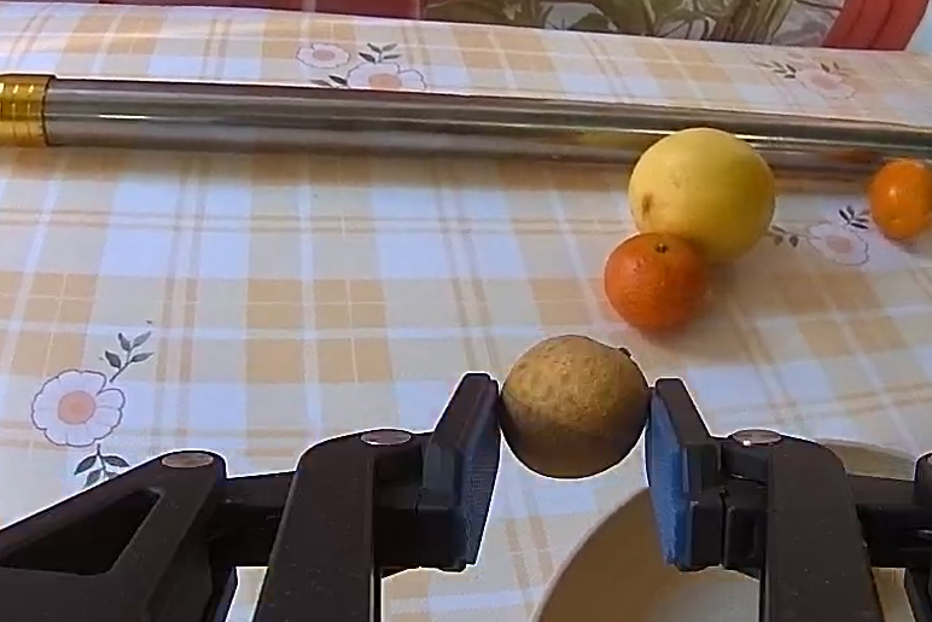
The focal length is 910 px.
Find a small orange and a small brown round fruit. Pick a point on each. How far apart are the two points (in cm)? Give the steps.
Small orange: at (653, 273), depth: about 32.2 cm
Small brown round fruit: at (572, 393), depth: about 13.1 cm
Gap across the image: about 3.1 cm
Depth gap = 32.2 - 13.1 = 19.1 cm
Distance = sqrt(gap across the image^2 + depth gap^2) = sqrt(3.1^2 + 19.1^2) = 19.3 cm
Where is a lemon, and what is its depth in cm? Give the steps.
Pixel: (700, 186)
Edges: (637, 161), (770, 220)
Size in pixels = sqrt((770 - 637)^2 + (220 - 161)^2) = 145 px
Actual size: about 5.8 cm
Distance from the camera = focal length * actual size / size in pixels = 910 * 5.8 / 145 = 36.4 cm
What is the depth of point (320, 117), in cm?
36.8
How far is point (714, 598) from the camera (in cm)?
23.9
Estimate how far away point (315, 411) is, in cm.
27.3
